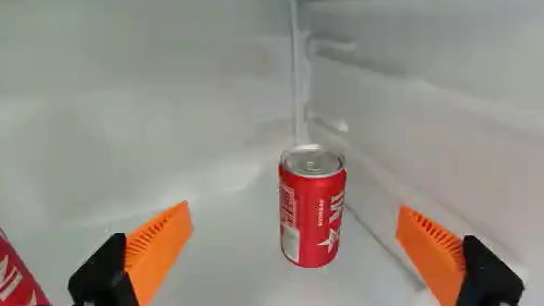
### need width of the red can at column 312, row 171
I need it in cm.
5.2 cm

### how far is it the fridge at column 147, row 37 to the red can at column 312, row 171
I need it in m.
0.222 m

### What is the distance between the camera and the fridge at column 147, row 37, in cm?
26.6 cm

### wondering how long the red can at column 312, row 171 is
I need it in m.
0.110 m

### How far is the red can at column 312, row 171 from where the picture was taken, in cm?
20.5 cm

